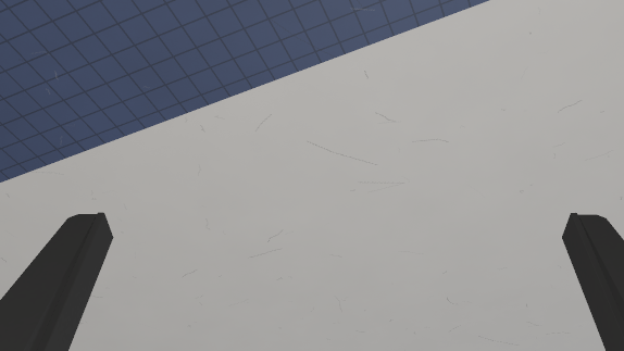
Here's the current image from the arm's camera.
Still short of pixel x=14, y=76 after the jaws advance 90 mm straight ahead?
Yes.

Is it a move to the right to line the TCP up with pixel x=14, y=76?
No.

Would you say pixel x=601, y=179 is less than 530 mm from the gripper's fingertips?
Yes.

